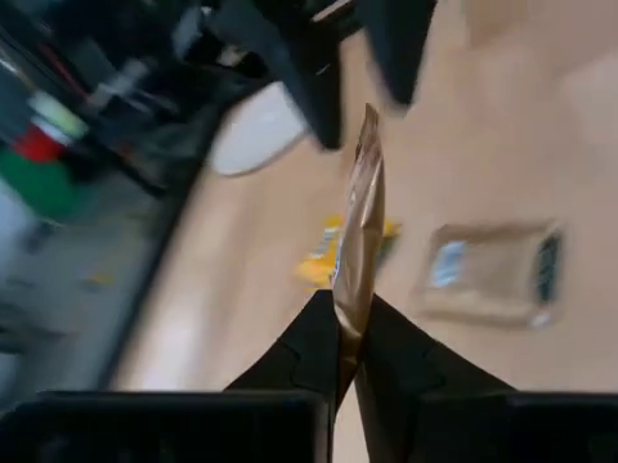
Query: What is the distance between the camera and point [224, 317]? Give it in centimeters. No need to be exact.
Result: ~37 centimeters
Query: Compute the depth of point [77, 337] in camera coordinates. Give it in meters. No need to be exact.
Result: ~2.51 meters
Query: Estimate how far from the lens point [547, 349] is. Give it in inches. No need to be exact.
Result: ~8 inches
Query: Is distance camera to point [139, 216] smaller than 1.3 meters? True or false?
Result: false
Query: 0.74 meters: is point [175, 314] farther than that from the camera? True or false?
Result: false
